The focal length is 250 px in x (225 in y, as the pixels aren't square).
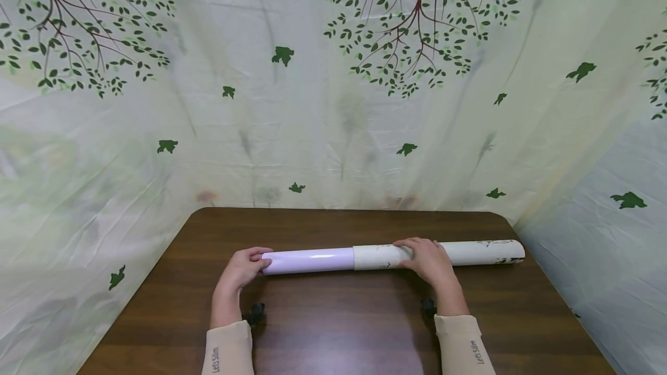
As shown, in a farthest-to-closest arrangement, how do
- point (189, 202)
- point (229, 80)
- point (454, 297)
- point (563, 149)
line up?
point (189, 202) → point (563, 149) → point (229, 80) → point (454, 297)

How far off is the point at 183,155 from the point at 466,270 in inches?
32.08

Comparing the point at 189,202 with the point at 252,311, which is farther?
the point at 189,202

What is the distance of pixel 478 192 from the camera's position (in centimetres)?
76.5

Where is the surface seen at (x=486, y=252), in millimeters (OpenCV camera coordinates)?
(354, 179, 616)

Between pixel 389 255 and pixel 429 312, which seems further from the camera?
pixel 389 255

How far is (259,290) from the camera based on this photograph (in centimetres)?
58.3

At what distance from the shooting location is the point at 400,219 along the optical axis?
2.671 feet

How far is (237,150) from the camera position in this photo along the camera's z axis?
660 millimetres

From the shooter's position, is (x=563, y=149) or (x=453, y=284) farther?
(x=563, y=149)

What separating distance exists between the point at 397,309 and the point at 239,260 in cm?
36.5

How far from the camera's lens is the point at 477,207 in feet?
2.636

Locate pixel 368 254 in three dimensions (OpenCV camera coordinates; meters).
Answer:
(0.062, 0.180, 0.608)

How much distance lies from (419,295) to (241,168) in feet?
1.928

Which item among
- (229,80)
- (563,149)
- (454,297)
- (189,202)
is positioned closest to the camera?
(454,297)

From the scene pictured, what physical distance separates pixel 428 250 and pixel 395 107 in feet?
1.173

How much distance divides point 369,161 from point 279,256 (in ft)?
1.157

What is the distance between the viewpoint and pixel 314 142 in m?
0.649

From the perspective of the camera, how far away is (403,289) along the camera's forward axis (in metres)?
0.594

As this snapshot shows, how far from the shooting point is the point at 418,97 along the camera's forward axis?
21.91 inches

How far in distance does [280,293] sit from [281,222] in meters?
0.267

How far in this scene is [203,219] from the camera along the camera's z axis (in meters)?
0.783

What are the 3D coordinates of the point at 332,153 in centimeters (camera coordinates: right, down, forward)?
(-3.0, -10.2, 67.2)
